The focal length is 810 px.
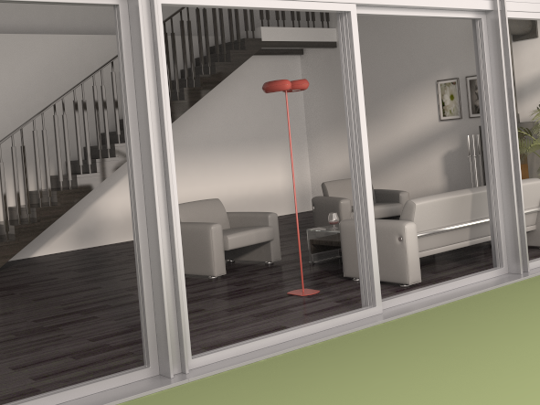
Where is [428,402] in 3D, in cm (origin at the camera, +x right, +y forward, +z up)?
(76, 394, -96)

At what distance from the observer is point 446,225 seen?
275 inches

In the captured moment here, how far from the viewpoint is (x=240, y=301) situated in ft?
22.4

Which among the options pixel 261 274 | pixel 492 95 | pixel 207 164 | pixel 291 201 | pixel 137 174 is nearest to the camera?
pixel 137 174

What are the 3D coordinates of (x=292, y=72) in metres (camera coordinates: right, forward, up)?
(0.39, 13.74, 2.22)

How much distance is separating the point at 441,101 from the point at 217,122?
3.63m

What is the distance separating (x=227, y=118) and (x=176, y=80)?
5.98 feet

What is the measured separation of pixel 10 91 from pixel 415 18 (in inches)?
225

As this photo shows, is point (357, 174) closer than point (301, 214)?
Yes

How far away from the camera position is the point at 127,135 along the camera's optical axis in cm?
473

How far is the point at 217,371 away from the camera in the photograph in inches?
189

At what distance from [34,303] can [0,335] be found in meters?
1.23

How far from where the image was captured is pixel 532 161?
9.52 m

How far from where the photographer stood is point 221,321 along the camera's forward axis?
242 inches

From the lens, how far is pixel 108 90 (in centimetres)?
1180

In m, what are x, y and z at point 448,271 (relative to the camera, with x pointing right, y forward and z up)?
(1.59, 7.22, -0.61)

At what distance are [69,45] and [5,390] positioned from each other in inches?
291

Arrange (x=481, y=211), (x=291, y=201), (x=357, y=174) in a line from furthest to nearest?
(x=291, y=201), (x=481, y=211), (x=357, y=174)

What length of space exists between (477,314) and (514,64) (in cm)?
565

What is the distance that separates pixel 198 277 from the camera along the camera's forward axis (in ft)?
27.0

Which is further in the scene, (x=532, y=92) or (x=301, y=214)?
(x=301, y=214)

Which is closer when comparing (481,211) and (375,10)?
(375,10)

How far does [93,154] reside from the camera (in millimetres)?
11351
